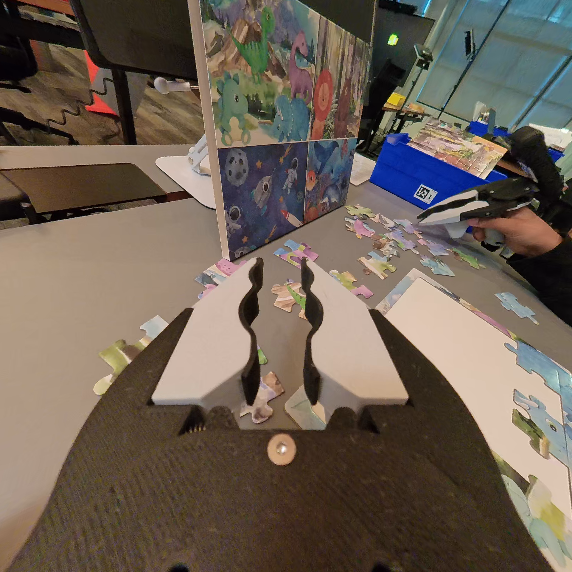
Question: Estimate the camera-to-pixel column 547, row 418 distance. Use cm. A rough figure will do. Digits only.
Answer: 23

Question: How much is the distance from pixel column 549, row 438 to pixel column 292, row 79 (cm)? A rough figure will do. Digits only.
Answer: 42

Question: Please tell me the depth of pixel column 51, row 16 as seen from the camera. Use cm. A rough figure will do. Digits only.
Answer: 143

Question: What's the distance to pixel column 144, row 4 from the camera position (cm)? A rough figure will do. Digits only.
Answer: 16

